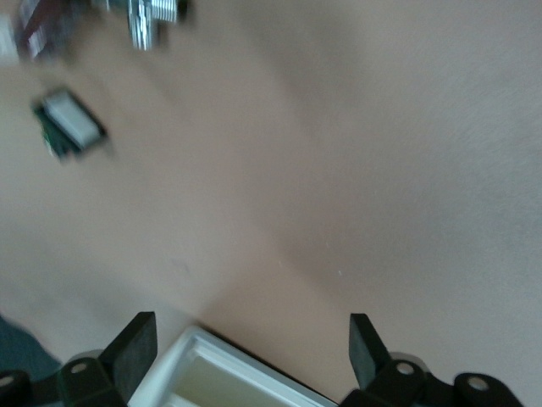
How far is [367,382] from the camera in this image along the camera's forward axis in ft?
0.396

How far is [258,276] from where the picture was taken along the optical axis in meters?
0.352

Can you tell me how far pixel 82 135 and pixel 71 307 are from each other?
37.9 centimetres

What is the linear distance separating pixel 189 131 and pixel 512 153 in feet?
0.758

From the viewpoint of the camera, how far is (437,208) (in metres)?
0.245

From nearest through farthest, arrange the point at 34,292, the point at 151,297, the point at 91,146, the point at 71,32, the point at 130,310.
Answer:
the point at 71,32 < the point at 91,146 < the point at 151,297 < the point at 130,310 < the point at 34,292

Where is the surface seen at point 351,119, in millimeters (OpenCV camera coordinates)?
(54, -60, 224)

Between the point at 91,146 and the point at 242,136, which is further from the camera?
the point at 91,146

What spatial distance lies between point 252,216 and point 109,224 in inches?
7.14

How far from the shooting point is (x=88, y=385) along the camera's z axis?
9.5 centimetres

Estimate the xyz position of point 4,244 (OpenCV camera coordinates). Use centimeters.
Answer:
(-38.7, 5.4, 46.8)

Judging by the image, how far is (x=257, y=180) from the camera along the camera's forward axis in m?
0.277

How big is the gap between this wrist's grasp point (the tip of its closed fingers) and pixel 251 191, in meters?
0.144

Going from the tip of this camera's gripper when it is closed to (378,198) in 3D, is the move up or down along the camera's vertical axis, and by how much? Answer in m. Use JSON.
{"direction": "up", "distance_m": 0.069}

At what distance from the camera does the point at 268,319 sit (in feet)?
1.289

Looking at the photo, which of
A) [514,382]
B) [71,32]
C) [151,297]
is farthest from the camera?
[151,297]

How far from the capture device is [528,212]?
22.7cm

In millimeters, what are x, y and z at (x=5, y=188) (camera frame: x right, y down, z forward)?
(-320, -22, 389)

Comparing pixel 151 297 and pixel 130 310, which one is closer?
pixel 151 297

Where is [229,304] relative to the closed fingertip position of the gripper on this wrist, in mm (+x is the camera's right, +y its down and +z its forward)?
(-44, 57, 236)

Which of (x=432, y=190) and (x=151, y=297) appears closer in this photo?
(x=432, y=190)

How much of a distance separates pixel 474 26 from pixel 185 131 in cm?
20.7

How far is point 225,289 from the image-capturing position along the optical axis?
38.2 centimetres

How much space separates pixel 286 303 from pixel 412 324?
0.131 metres

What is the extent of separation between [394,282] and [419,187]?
10.4 cm

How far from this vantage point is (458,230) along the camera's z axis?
251 mm

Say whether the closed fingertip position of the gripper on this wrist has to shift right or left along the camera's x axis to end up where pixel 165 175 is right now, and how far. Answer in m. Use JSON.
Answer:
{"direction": "left", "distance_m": 0.090}
